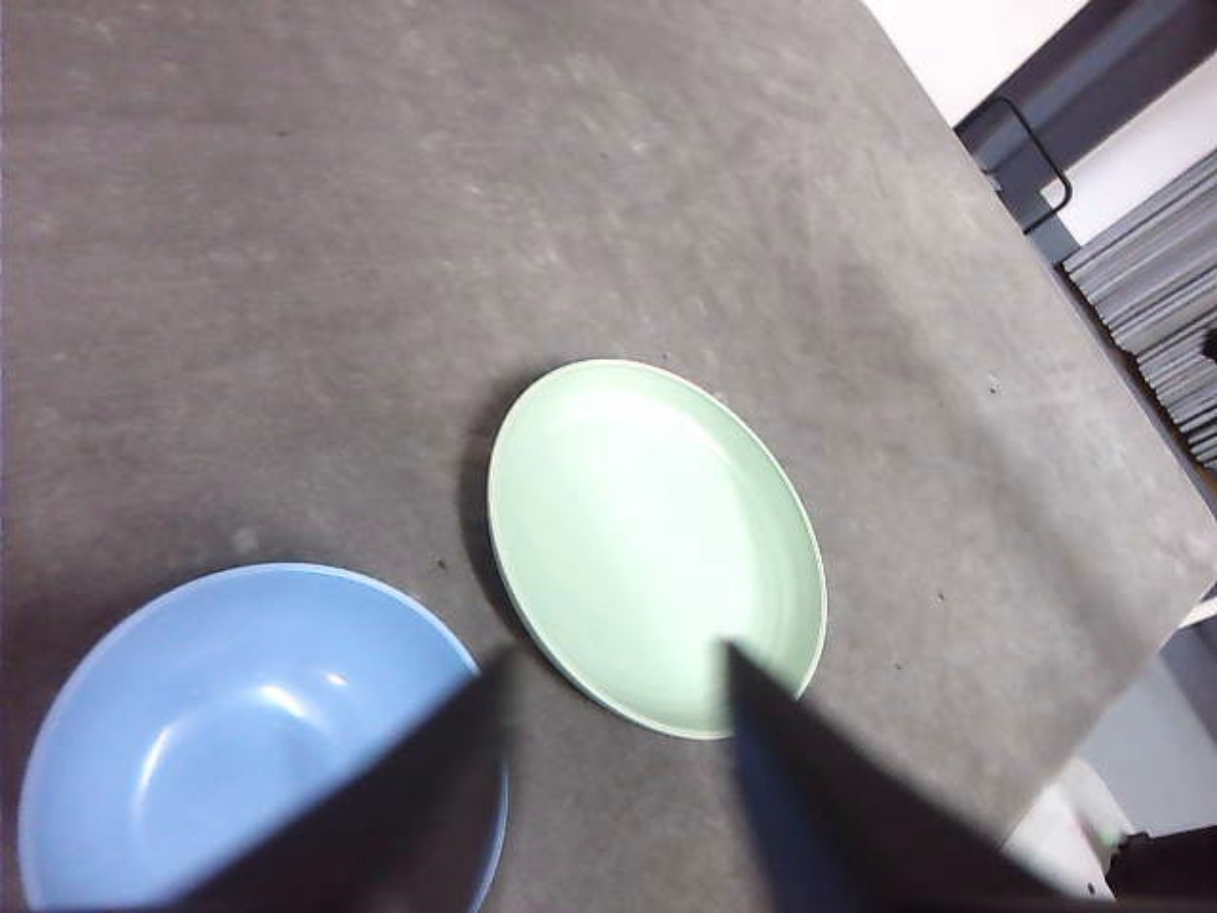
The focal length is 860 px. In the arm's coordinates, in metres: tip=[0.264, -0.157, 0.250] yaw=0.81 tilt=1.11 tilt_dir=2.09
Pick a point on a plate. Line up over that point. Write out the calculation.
Plate: pixel (647, 535)
Going straight down, the gripper lands: below the image
Gap right in the image: about 0.134 m
Gap up in the image: about 0.190 m
Image right, in the arm's axes = (cos(yaw), sin(yaw)) = (cos(0.81), sin(0.81)) = (0.689, 0.724)
Image up, in the arm's axes = (-sin(yaw), cos(yaw)) = (-0.724, 0.689)
Move = gap right * image right + gap up * image up = 0.134 * (0.689, 0.724) + 0.190 * (-0.724, 0.689) = (-0.045, 0.228) m
Target = tip + move = (0.264, -0.157) + (-0.045, 0.228) = (0.219, 0.071) m
Distance to move = sqrt((-0.045)^2 + 0.228^2) = 0.232 m
Already lined up (within 0.02 m)? 0.232 >= 0.02, so no
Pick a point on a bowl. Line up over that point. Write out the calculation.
Bowl: pixel (231, 742)
Going straight down, the gripper lands: below the image
Gap right in the image: about -0.030 m
Gap up in the image: about 0.055 m
Image right, in the arm's axes = (cos(yaw), sin(yaw)) = (cos(0.81), sin(0.81)) = (0.689, 0.724)
Image up, in the arm's axes = (-sin(yaw), cos(yaw)) = (-0.724, 0.689)
Move = gap right * image right + gap up * image up = -0.030 * (0.689, 0.724) + 0.055 * (-0.724, 0.689) = (-0.060, 0.016) m
Target = tip + move = (0.264, -0.157) + (-0.060, 0.016) = (0.204, -0.141) m
Distance to move = sqrt((-0.060)^2 + 0.016^2) = 0.062 m
Already lined up (within 0.02 m)? 0.062 >= 0.02, so no
